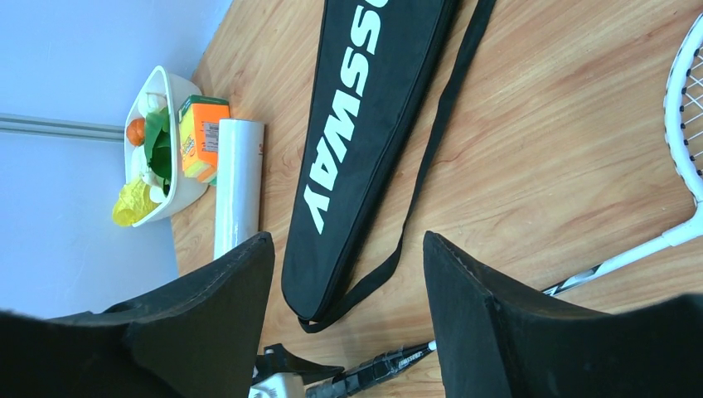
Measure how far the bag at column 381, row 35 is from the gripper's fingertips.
0.261 m
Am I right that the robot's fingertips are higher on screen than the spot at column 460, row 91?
no
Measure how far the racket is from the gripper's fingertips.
0.217 m
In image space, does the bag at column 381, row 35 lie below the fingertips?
no
